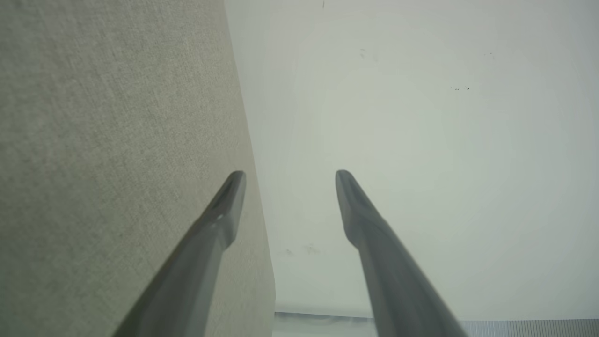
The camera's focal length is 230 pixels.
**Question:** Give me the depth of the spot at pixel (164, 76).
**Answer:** Approximately 18.5 centimetres

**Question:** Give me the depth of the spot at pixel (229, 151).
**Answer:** Approximately 31.0 centimetres

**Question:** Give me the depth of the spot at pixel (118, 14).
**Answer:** Approximately 14.2 centimetres

